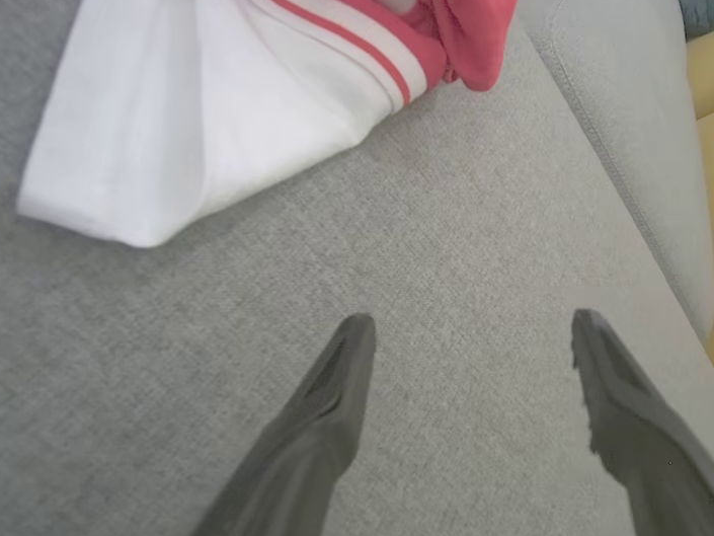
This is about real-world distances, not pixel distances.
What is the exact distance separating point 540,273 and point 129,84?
0.593ft

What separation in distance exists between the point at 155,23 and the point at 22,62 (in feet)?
0.101

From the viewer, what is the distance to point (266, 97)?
0.145m

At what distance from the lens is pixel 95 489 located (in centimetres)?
11.2

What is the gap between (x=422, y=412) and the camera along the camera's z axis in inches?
6.40

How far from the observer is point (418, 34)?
0.174 metres

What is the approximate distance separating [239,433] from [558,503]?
138 millimetres

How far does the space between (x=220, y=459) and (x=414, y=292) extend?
81 mm

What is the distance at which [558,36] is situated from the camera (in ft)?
1.787

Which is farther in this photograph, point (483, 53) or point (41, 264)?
point (483, 53)

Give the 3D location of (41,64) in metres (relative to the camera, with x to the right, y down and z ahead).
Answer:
(-0.070, -0.046, 0.128)

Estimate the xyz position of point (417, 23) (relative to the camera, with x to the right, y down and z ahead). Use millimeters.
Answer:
(22, -88, 180)

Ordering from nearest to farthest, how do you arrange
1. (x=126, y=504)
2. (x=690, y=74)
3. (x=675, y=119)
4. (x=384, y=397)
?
1. (x=126, y=504)
2. (x=384, y=397)
3. (x=675, y=119)
4. (x=690, y=74)

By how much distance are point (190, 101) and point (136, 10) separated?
2.8 centimetres

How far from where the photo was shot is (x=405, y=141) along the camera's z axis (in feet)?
0.647

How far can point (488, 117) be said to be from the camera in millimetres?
249

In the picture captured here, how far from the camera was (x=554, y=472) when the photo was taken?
0.193m

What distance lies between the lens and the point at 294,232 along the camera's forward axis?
153 millimetres

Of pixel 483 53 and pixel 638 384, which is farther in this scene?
pixel 483 53

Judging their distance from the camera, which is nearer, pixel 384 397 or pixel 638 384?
pixel 638 384

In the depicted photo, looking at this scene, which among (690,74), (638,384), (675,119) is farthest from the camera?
(690,74)

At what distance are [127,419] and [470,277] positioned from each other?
12.5 cm

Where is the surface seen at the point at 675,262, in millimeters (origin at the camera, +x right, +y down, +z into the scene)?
(430, -9, 603)
